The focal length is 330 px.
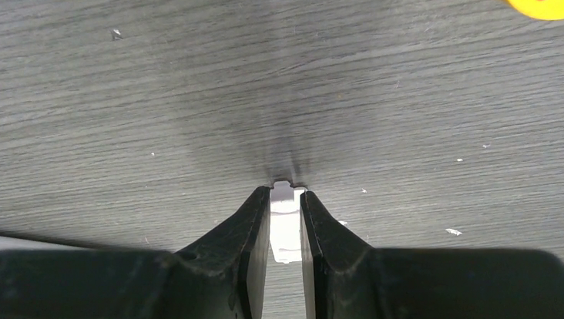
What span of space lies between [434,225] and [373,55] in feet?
0.340

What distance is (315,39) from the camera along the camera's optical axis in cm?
11.6

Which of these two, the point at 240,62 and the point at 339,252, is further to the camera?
the point at 240,62

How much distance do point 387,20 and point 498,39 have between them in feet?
0.134

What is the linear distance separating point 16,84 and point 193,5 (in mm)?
78

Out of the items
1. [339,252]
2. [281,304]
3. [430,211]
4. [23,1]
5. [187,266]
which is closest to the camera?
[187,266]

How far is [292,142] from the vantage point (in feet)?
0.471

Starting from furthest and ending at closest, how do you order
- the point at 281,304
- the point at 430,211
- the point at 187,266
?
the point at 281,304 > the point at 430,211 > the point at 187,266

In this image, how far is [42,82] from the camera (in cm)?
12.8

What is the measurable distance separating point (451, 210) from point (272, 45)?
124 mm

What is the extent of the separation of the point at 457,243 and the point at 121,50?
0.190 m

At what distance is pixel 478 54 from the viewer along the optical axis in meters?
0.118

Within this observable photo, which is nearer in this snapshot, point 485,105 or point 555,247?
point 485,105

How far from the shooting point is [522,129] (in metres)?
0.137

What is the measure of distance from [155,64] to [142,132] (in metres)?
0.032

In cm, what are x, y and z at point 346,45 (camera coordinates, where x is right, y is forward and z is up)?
(2.3, 11.7, 4.0)

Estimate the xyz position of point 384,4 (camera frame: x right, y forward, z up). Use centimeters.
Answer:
(3.4, 10.8, 5.1)

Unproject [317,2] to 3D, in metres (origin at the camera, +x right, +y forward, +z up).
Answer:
(0.012, 0.109, 0.052)

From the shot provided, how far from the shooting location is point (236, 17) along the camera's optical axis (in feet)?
0.368

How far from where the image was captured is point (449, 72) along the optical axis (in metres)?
0.122

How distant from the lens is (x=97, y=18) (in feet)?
0.371

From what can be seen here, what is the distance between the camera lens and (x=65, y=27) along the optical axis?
0.115 meters

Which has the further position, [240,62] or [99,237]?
[99,237]
